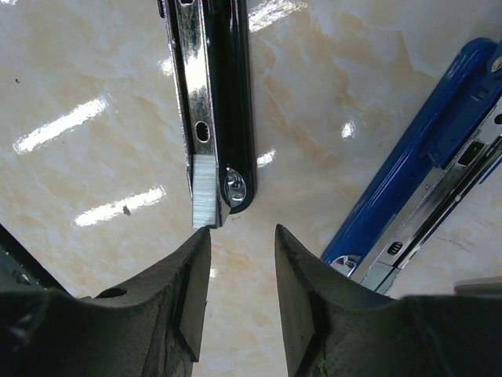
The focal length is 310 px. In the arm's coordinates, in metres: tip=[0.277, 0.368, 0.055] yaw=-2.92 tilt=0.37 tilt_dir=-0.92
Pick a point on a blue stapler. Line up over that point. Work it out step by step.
Blue stapler: pixel (449, 151)
Where the gripper would land: (252, 199)
Offset right in the image ≈ 0.082 m
Offset up in the image ≈ 0.046 m
Image right, in the arm's axes = (cos(yaw), sin(yaw)) = (cos(-2.92), sin(-2.92)) = (-0.976, -0.220)
Image up, in the arm's axes = (-sin(yaw), cos(yaw)) = (0.220, -0.976)
Move = offset right × image right + offset up × image up = 0.082 × (-0.976, -0.220) + 0.046 × (0.220, -0.976) = (-0.070, -0.063) m
New position = tip + move = (0.277, 0.368) + (-0.070, -0.063) = (0.207, 0.305) m
Length of the move = √((-0.070)² + (-0.063)²) = 0.094 m
Already lined up (within 0.02 m)? 0.094 ≥ 0.02, so no
